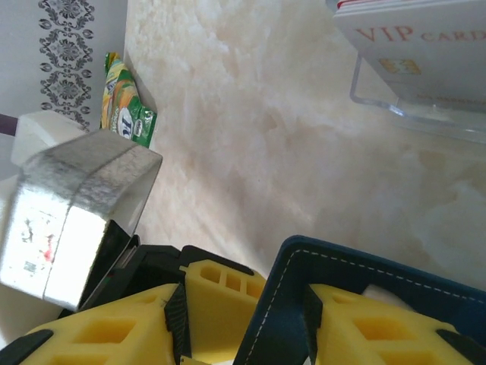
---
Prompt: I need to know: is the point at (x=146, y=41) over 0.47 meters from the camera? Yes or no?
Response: No

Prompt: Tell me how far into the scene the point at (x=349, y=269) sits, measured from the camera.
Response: Around 0.085 meters

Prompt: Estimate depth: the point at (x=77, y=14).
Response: Around 0.447 meters

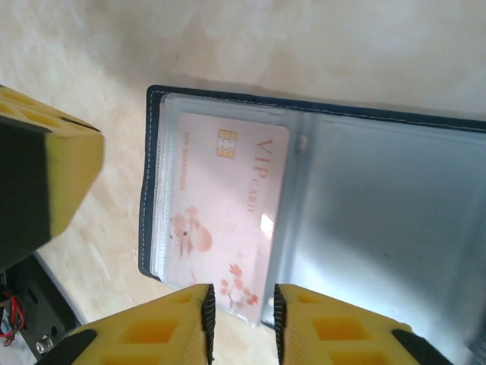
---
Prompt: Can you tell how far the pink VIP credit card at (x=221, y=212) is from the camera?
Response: Around 0.140 meters

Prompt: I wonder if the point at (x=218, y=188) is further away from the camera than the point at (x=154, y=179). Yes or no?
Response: No

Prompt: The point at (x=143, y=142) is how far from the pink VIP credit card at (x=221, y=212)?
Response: Around 0.064 meters

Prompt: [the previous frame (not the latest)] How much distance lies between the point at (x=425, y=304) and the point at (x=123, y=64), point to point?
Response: Around 0.439 meters

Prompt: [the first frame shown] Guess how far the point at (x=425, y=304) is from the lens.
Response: Around 0.091 meters

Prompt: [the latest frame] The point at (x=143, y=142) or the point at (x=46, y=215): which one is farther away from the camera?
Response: The point at (x=143, y=142)

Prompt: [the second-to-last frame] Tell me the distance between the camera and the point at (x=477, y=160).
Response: Around 0.101 meters

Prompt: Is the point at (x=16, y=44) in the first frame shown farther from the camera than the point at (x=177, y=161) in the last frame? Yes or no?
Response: Yes

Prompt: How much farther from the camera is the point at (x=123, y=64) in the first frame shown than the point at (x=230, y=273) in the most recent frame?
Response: 0.271 meters

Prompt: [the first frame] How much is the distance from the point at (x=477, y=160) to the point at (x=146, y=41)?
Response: Around 0.370 meters

